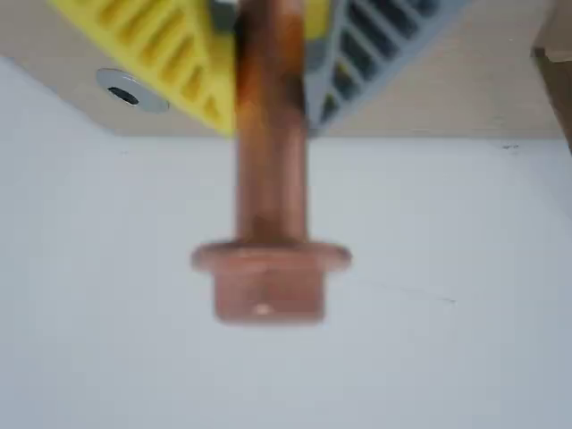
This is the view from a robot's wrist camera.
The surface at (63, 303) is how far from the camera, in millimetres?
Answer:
434 mm.
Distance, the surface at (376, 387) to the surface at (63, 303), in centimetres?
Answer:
33.7 cm.
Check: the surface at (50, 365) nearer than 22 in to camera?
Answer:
Yes.
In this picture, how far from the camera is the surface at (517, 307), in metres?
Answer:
0.387 m.
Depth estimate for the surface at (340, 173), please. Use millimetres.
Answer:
403 mm.
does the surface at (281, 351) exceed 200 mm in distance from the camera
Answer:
Yes.
